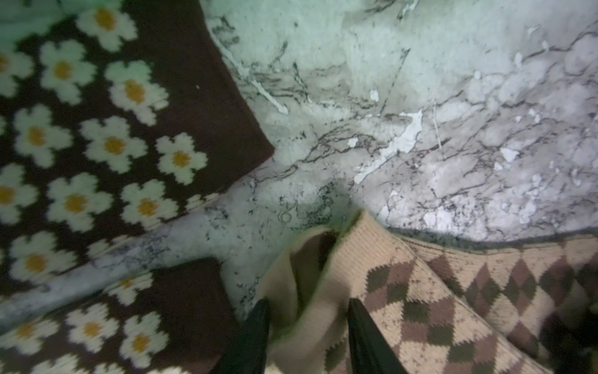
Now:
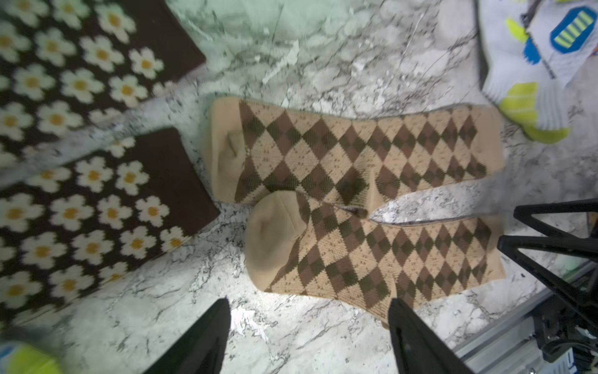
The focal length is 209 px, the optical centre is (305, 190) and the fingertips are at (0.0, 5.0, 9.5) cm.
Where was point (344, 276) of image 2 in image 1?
out of view
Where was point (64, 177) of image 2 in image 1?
[50, 333]
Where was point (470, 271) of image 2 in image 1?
out of view
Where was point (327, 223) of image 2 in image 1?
out of view
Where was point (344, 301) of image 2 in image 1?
out of view
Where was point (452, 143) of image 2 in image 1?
out of view
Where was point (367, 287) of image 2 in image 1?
out of view
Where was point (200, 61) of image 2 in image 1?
[264, 155]
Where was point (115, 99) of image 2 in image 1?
[127, 222]
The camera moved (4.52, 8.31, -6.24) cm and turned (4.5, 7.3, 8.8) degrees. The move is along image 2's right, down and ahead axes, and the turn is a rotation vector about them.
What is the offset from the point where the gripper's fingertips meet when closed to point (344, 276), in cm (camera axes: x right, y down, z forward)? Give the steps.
In image 1: out of view, so can't triangulate
Depth by eye ≈ 18.3 cm
Right of the camera ≈ 3.4 cm
Down from the camera ≈ 7.1 cm
Offset = (right, down, depth) − fingertips = (3.4, 7.1, 18.3) − (0.0, 5.0, 9.5) = (3.4, 2.1, 8.8) cm
Between the fingers? no
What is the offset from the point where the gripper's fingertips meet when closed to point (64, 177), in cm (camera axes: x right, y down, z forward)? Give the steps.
In image 1: (50, 333)
Lens distortion: small
Without the rotation = (50, 333) rotated by (-4.5, -7.3, -8.8) degrees = (-19, 442)
Parallax in y = 442 − 177 = 265 px
Pixels from centre = 442 − 190 = 252 px
Depth = (focal length × move down − pixels from centre × move ahead) / parallax = (209 × 8.31 − 252 × (-6.24)) / 265 = (1736.79 − (-1572.48)) / 265 = 3309.27 / 265 = 12.5 cm
Right of the camera = (x − centre x) × depth / focal length = (64 − 305) × 12.5 / 209 = -14.4 cm
Down from the camera = (y − centre y) × depth / focal length = (177 − 190) × 12.5 / 209 = -0.8 cm
Offset = (right, down, depth) − fingertips = (-14.4, -0.8, 12.5) − (0.0, 5.0, 9.5) = (-14.4, -5.8, 3.0) cm
Between the fingers? no
